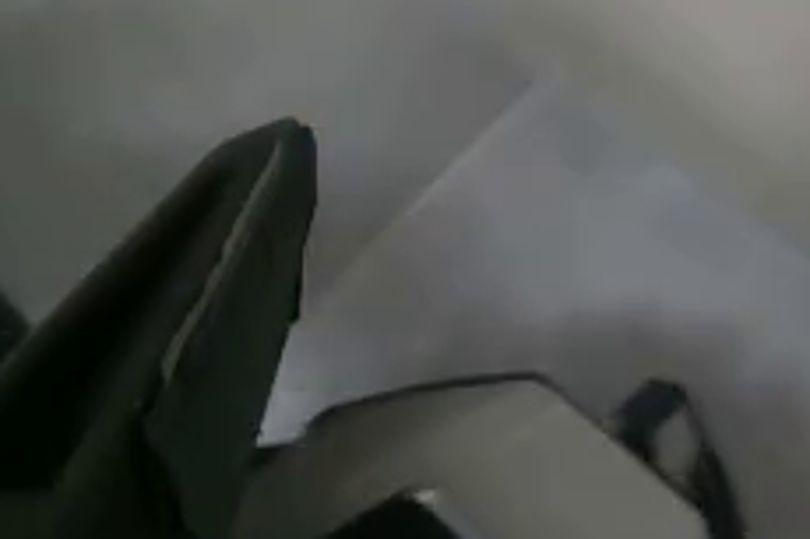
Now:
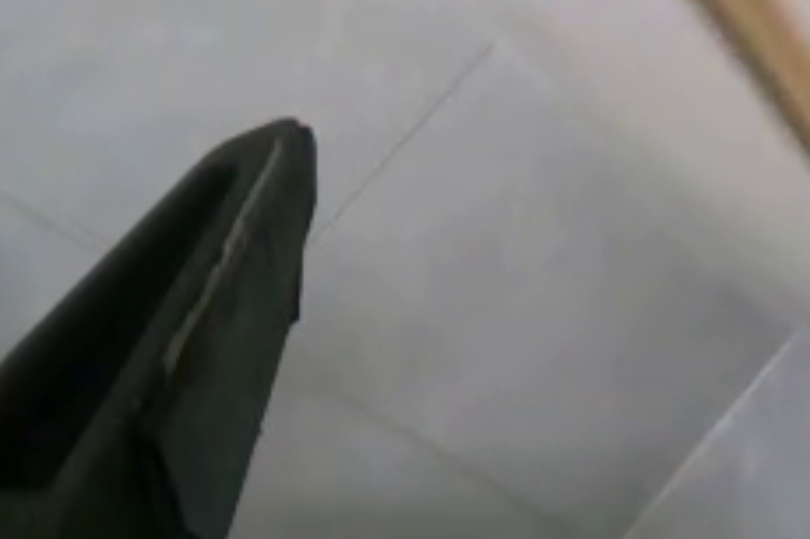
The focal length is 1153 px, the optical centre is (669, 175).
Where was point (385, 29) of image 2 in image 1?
out of view
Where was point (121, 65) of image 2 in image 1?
out of view
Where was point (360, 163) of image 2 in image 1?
out of view
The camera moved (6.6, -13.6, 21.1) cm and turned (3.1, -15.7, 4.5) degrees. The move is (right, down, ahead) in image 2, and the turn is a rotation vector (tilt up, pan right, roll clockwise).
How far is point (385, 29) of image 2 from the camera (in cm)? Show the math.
Match in image 1: out of view, so can't triangulate
Depth ≈ 53.8 cm
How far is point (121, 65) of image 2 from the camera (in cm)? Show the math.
Match in image 1: out of view, so can't triangulate
Depth ≈ 48.0 cm
